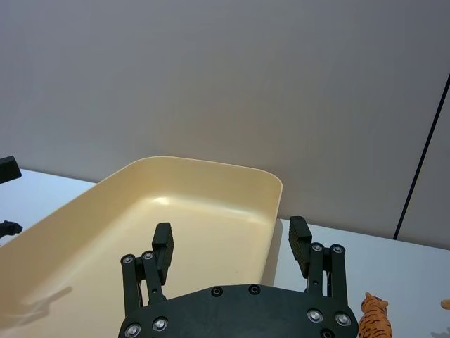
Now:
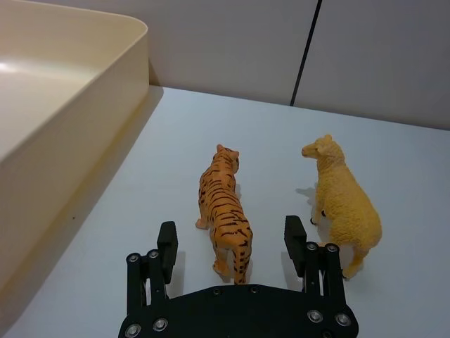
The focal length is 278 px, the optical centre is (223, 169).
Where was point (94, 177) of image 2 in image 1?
hidden
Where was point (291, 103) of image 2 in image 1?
[394, 237]
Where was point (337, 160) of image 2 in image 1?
out of view
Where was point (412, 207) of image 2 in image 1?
out of view
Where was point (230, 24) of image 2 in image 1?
[342, 177]
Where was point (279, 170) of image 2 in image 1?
[405, 308]
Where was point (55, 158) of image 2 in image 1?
hidden
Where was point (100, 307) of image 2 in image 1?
out of view
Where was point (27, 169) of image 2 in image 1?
hidden
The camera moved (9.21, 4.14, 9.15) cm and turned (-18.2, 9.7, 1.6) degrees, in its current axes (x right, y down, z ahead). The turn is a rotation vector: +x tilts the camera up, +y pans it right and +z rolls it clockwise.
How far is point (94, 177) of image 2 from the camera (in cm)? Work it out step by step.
Same point in image 1: hidden, so can't triangulate
Depth ~ 24.1 cm
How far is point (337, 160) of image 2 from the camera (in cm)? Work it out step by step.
Same point in image 1: out of view, so can't triangulate
Depth ~ 19.4 cm
